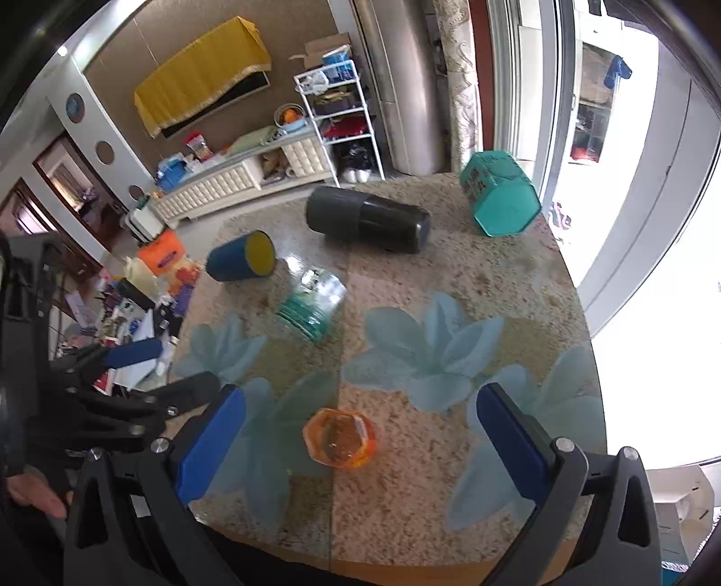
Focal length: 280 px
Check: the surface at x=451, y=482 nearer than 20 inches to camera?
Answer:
Yes.
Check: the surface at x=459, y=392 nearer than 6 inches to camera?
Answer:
No.
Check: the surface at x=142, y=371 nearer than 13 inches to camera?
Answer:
No.
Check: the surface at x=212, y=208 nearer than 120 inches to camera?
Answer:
Yes.
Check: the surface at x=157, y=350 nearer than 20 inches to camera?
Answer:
Yes.
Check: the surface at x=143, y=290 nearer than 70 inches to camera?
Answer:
Yes.
